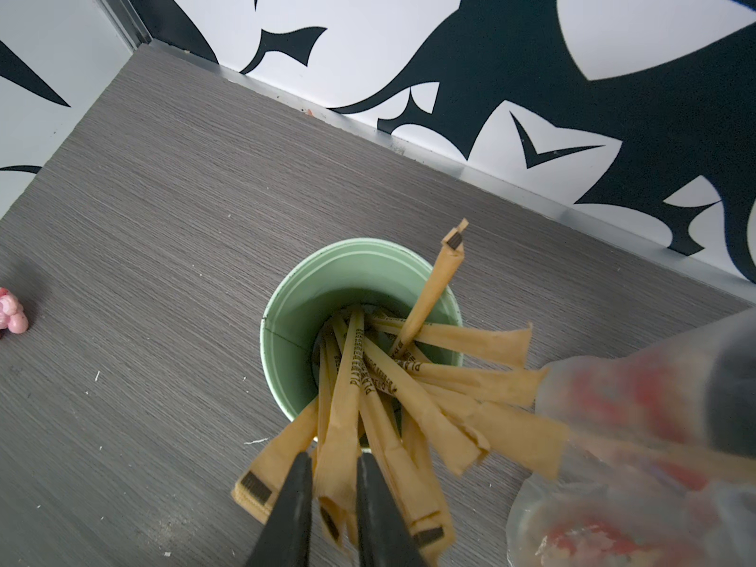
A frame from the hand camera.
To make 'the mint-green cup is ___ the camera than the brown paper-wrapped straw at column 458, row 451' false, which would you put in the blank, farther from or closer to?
Closer to.

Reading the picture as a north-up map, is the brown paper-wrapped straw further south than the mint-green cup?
Yes.

